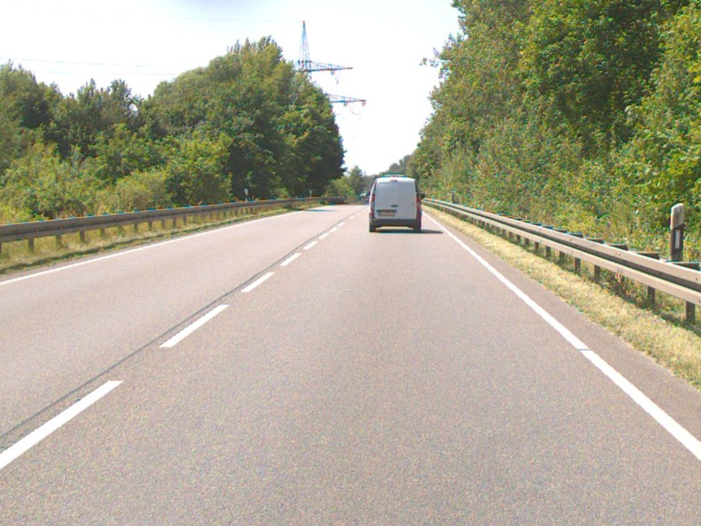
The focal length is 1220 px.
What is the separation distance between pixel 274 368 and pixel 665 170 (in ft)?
53.4

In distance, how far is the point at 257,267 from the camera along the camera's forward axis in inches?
904

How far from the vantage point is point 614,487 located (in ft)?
20.9

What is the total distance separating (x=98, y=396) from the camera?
9121 millimetres

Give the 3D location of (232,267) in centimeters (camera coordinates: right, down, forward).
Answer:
(-216, 8, 2277)

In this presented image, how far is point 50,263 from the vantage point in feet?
76.2

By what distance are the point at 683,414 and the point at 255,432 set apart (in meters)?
2.88

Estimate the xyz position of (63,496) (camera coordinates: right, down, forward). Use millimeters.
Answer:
(-1418, 1098, 6269)

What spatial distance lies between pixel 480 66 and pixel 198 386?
1910 inches

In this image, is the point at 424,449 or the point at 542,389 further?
the point at 542,389

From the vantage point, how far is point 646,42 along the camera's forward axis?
134 ft

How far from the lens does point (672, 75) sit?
28386mm

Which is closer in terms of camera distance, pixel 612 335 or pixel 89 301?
pixel 612 335

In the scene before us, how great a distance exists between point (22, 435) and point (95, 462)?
92 centimetres

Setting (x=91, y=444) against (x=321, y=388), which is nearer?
(x=91, y=444)

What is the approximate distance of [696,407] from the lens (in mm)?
8440

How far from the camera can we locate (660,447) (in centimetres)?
722

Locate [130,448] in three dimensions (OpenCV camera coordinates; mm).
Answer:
(-1274, 1025, 7313)

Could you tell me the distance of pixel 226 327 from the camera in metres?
13.3

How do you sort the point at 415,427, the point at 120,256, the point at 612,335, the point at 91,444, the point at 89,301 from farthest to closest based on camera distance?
the point at 120,256, the point at 89,301, the point at 612,335, the point at 415,427, the point at 91,444

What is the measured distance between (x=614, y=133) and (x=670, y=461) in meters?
32.7

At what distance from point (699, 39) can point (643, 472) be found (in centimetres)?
2079

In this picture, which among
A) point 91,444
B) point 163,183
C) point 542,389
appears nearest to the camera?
point 91,444
